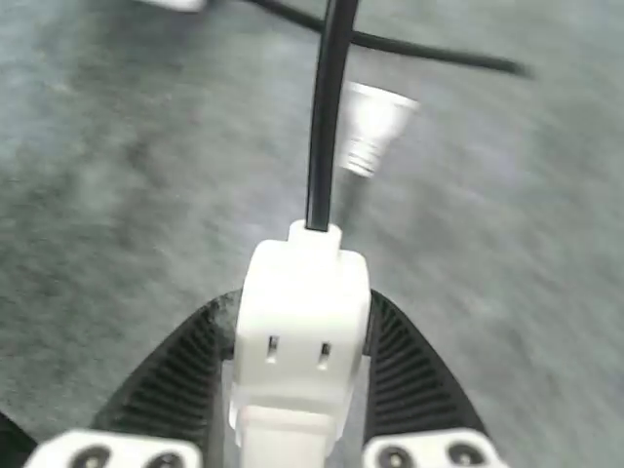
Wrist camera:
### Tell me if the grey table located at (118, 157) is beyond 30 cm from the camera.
no

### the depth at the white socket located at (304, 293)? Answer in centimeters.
11.1 cm.

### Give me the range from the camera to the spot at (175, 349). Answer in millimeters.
I'd estimate 100 mm.

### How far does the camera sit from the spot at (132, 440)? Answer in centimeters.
7.3 cm or so.

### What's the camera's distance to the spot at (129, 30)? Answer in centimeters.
Close to 19.0 cm.

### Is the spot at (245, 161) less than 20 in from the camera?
yes

